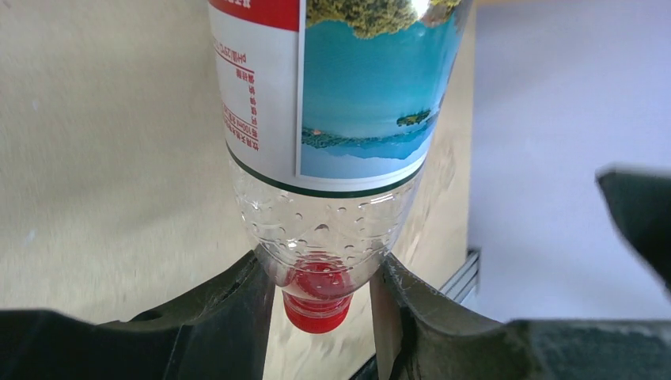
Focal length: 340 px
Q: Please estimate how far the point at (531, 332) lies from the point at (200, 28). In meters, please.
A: 0.228
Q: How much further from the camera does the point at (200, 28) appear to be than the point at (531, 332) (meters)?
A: 0.169
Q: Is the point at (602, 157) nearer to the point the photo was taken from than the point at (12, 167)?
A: no
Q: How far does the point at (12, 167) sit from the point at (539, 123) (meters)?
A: 0.644
